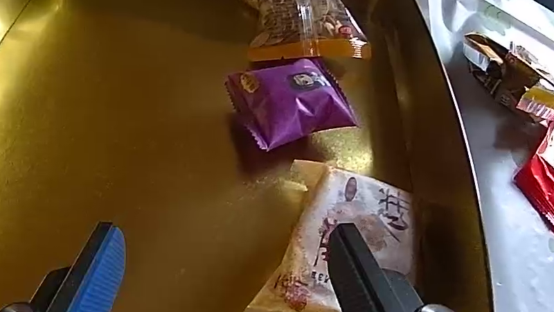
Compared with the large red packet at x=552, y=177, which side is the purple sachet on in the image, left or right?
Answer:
left
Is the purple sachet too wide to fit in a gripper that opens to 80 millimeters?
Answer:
no
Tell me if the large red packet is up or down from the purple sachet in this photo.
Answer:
down
